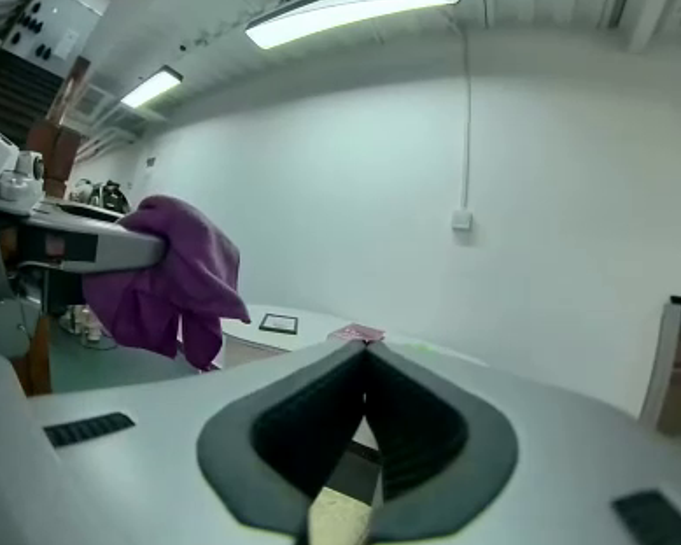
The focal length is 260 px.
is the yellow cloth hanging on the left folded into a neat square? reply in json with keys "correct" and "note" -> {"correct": false, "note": "the cloth on the left is purple, not yellow, and it's draped loosely rather than folded"}
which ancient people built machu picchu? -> the inca
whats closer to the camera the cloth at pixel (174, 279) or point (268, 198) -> the cloth at pixel (174, 279)
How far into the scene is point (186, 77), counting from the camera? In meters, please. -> 2.09 m
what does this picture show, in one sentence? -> it's a fisheye view past a dark two-fingered gripper into a white-walled room, with a draped cloth on the left and a white surface behind.
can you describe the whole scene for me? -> a dark gripper with its two fingers meeting at the tips fills the lower middle of a wide, curved view of a room with a plain pale wall. to the left, a piece of fabric hangs off a grey arm-like part, and a few flat items lie on a white surface behind the gripper. long bright lights are fixed to the ceiling.
